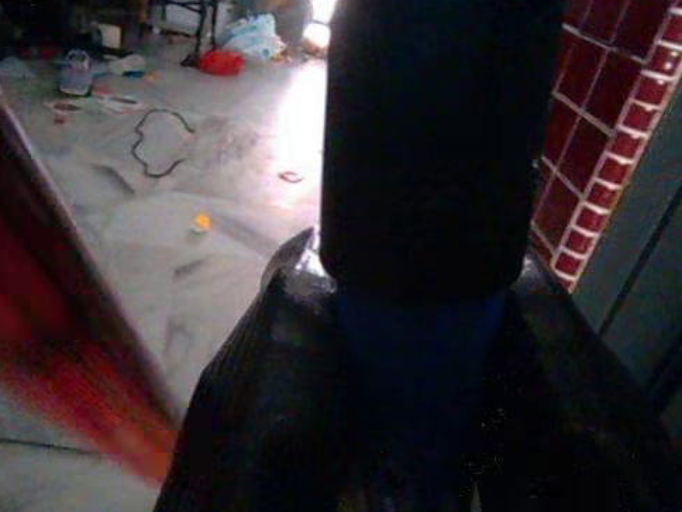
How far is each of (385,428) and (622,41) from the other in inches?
15.49

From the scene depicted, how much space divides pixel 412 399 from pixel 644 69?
36.2 cm

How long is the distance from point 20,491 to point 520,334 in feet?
3.26

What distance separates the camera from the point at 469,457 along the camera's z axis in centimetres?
7.6

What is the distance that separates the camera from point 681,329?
397 mm

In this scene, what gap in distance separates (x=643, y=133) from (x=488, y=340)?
353 millimetres

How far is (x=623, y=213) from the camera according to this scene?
38.4 centimetres

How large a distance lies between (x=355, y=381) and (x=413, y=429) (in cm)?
1.0

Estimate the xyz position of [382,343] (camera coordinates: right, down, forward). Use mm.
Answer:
(5, 10, 66)

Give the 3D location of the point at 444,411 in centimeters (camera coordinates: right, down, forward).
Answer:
(1.3, 1.9, 7.1)

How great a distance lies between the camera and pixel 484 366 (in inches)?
2.74

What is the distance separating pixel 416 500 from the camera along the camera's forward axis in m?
0.08

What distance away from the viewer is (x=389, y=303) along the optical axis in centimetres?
6.3

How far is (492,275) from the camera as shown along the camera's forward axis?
0.205 feet

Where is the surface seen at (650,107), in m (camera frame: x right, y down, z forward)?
(0.196, -0.094, 0.352)

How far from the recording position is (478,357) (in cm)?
6.8

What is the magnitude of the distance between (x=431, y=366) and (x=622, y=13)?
40.4 cm

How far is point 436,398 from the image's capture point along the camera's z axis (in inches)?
2.73
